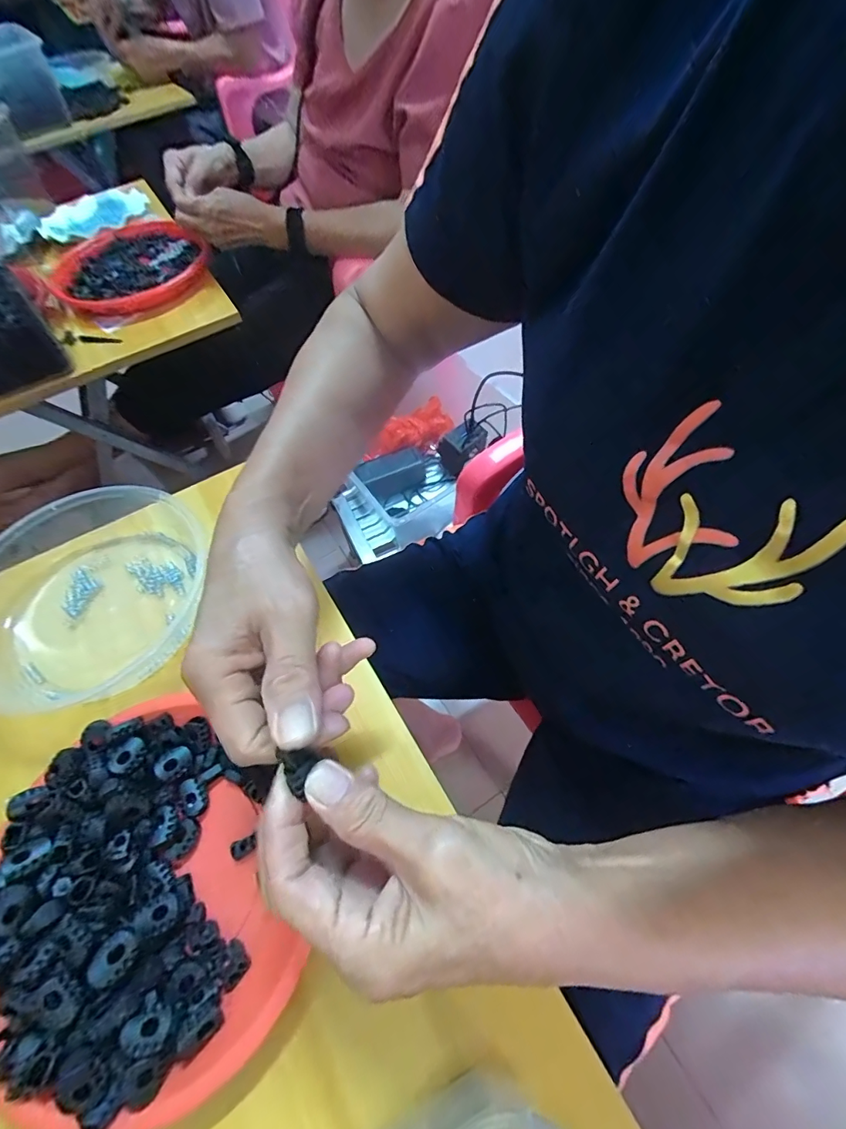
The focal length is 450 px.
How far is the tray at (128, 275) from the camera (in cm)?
74.5
